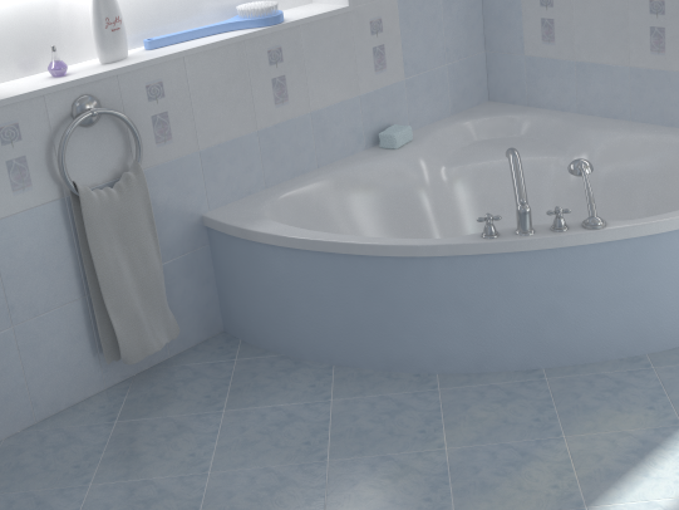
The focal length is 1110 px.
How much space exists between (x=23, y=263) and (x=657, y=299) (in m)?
1.93

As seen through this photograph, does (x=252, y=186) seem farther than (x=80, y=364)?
Yes

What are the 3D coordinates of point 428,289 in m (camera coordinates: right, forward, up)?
(0.27, 3.42, -0.11)

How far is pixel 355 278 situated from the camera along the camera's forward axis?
137 inches

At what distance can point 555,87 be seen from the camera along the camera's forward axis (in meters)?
4.48

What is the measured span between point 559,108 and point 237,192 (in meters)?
1.44

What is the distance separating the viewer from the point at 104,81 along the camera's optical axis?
347 centimetres

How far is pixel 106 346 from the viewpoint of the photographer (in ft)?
11.9

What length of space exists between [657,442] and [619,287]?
0.55m

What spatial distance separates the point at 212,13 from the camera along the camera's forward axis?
3.92 meters

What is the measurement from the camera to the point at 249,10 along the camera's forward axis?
3.86 m

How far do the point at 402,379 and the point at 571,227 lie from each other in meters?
0.72

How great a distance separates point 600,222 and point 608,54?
118cm

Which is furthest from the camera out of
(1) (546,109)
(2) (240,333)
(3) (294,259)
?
(1) (546,109)

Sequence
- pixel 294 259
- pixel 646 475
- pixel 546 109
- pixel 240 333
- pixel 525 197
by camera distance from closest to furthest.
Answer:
pixel 646 475, pixel 525 197, pixel 294 259, pixel 240 333, pixel 546 109

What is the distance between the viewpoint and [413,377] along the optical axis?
11.6 feet

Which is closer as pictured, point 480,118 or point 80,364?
point 80,364

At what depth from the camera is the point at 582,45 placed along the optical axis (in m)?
4.31

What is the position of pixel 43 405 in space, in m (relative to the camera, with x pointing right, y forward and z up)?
(-0.92, 3.56, -0.46)

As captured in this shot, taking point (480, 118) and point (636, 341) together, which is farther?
point (480, 118)

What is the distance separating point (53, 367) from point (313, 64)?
1.39 m

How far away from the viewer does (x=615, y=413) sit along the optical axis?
3.18 metres

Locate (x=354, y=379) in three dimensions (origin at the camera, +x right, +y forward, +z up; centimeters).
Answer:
(5, 356, -40)
